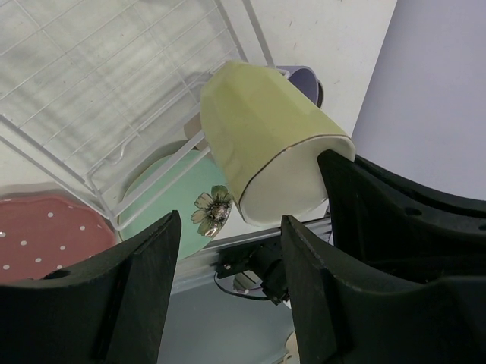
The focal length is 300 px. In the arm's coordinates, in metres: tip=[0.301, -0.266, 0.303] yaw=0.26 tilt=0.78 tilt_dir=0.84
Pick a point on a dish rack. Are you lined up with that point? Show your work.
Dish rack: at (105, 77)
Going straight down, the gripper lands at: (83, 108)
Gap right in the image ≈ 0.031 m
Gap up in the image ≈ 0.033 m
Image right, in the arm's axes = (cos(yaw), sin(yaw)) = (cos(0.26), sin(0.26)) = (0.966, 0.257)
Image up, in the arm's axes = (-sin(yaw), cos(yaw)) = (-0.257, 0.966)
Move = gap right · image right + gap up · image up = 0.031 · (0.966, 0.257) + 0.033 · (-0.257, 0.966) = (0.021, 0.040) m
Target = tip + move = (0.301, -0.266) + (0.021, 0.040) = (0.322, -0.226) m
Distance to move = √(0.021² + 0.040²) = 0.045 m
Lined up (within 0.02 m)? 0.045 ≥ 0.02, so no
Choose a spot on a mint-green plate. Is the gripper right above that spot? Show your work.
Mint-green plate: at (200, 196)
Going straight down, the gripper lands at: (83, 108)
Gap right in the image ≈ 0.145 m
Gap up in the image ≈ -0.168 m
Image right, in the arm's axes = (cos(yaw), sin(yaw)) = (cos(0.26), sin(0.26)) = (0.966, 0.257)
Image up, in the arm's axes = (-sin(yaw), cos(yaw)) = (-0.257, 0.966)
Move = gap right · image right + gap up · image up = 0.145 · (0.966, 0.257) + (-0.168) · (-0.257, 0.966) = (0.183, -0.125) m
Target = tip + move = (0.301, -0.266) + (0.183, -0.125) = (0.484, -0.391) m
Distance to move = √(0.183² + (-0.125)²) = 0.222 m
Lined up (within 0.02 m)? 0.222 ≥ 0.02, so no
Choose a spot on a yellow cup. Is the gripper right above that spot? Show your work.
Yellow cup: at (267, 134)
Going straight down, the gripper lands at: (83, 108)
Gap right in the image ≈ 0.040 m
Gap up in the image ≈ 0.032 m (measured parallel to the ground, though from here the point appears below the landing spot)
Image right, in the arm's axes = (cos(yaw), sin(yaw)) = (cos(0.26), sin(0.26)) = (0.966, 0.257)
Image up, in the arm's axes = (-sin(yaw), cos(yaw)) = (-0.257, 0.966)
Move = gap right · image right + gap up · image up = 0.040 · (0.966, 0.257) + 0.032 · (-0.257, 0.966) = (0.030, 0.041) m
Target = tip + move = (0.301, -0.266) + (0.030, 0.041) = (0.331, -0.225) m
Distance to move = √(0.030² + 0.041²) = 0.051 m
Lined up (within 0.02 m)? 0.051 ≥ 0.02, so no
